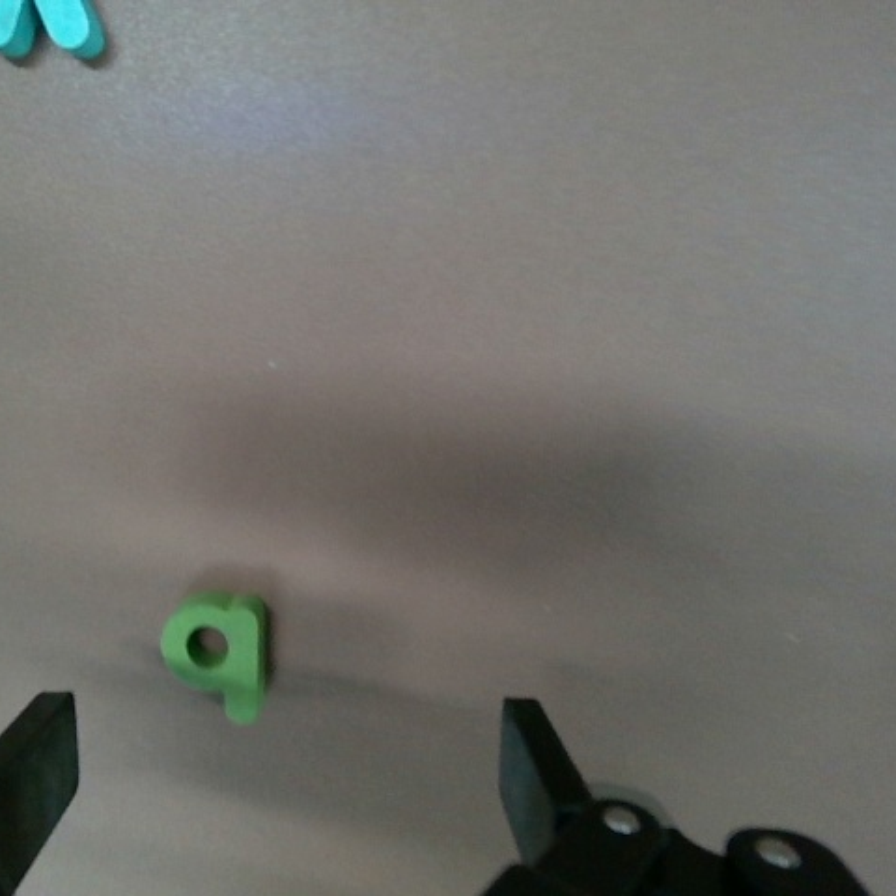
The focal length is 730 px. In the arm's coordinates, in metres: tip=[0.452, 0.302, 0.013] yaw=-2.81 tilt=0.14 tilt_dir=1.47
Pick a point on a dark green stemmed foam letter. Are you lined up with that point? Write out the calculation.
Dark green stemmed foam letter: at (219, 648)
Where the gripper would land: (304, 666)
Offset right in the image ≈ -0.021 m
Offset up in the image ≈ 0.006 m
Image right, in the arm's axes = (cos(yaw), sin(yaw)) = (cos(-2.81), sin(-2.81)) = (-0.946, -0.326)
Image up, in the arm's axes = (-sin(yaw), cos(yaw)) = (0.326, -0.946)
Move = offset right * image right + offset up * image up = -0.021 * (-0.946, -0.326) + 0.006 * (0.326, -0.946) = (0.022, 0.001) m
New position = tip + move = (0.452, 0.302) + (0.022, 0.001) = (0.474, 0.303) m
Distance to move = sqrt(0.022^2 + 0.001^2) = 0.022 m
Lined up (within 0.02 m)? 0.022 >= 0.02, so no
